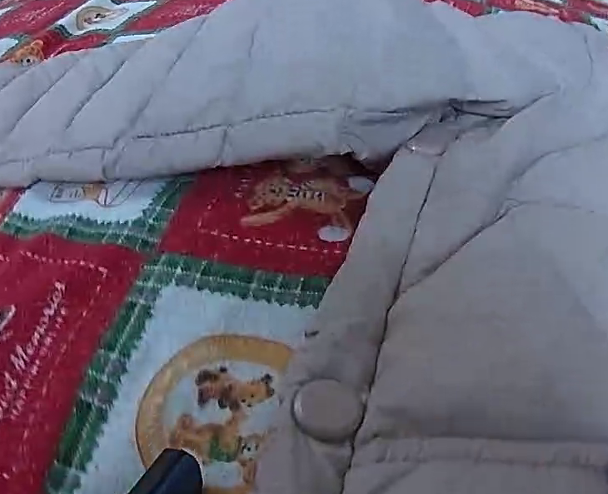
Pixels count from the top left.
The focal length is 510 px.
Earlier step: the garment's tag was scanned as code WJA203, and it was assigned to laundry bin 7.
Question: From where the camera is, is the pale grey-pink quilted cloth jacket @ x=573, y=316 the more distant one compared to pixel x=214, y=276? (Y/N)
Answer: N

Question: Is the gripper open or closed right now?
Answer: It can't be told from this photo, because only one dark tip is visible at the bottom edge.

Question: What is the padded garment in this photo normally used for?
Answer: It is normally worn over other clothes to keep warm.

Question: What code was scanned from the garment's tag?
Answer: WJA203

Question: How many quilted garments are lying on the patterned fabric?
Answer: There is one quilted garment.

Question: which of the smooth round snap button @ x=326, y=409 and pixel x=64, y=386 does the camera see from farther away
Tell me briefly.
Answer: That would be pixel x=64, y=386.

